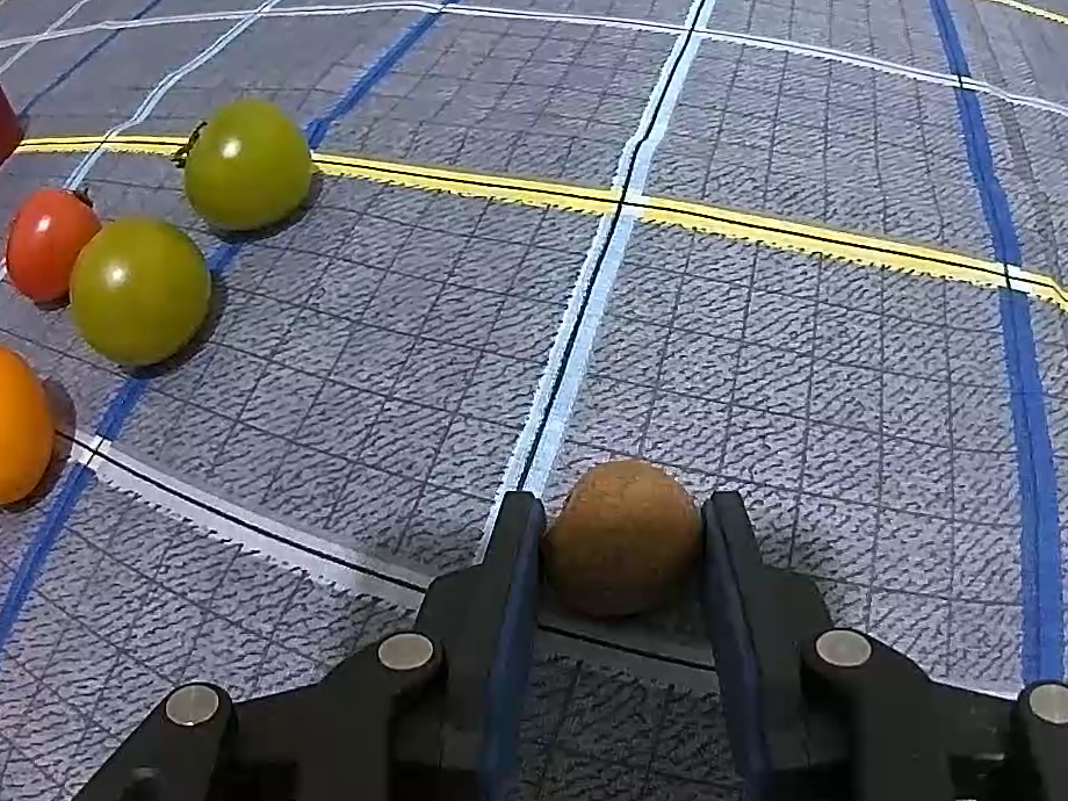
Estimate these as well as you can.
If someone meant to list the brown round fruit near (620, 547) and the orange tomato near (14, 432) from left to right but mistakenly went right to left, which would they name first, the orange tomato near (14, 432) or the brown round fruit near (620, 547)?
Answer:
The brown round fruit.
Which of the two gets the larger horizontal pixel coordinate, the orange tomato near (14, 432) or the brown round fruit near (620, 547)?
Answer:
The brown round fruit.
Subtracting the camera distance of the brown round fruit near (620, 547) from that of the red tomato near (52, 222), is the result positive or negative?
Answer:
Positive.
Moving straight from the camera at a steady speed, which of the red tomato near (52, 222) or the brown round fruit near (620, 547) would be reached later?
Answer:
The red tomato.
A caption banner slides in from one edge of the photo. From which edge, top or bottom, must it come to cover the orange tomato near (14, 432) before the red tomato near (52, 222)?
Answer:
Bottom.
